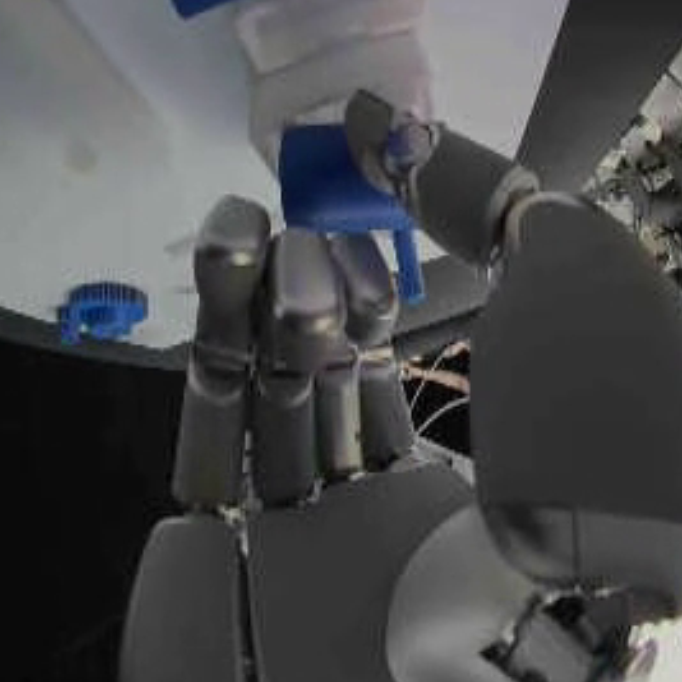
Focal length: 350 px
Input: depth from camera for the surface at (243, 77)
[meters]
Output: The depth is 0.106 meters.
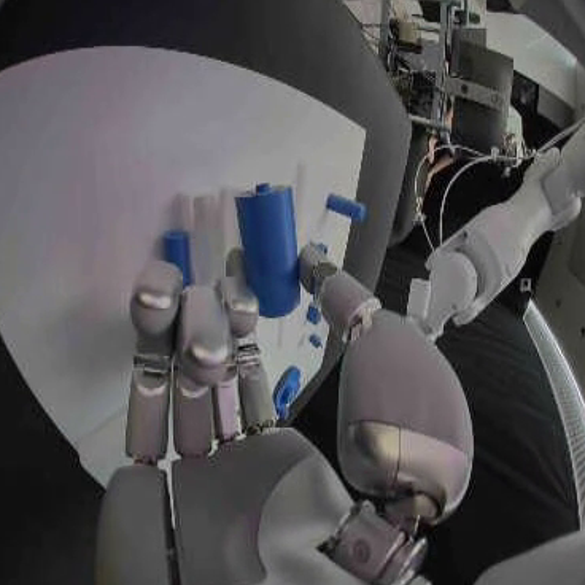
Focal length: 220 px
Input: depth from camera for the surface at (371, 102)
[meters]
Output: The depth is 0.265 meters.
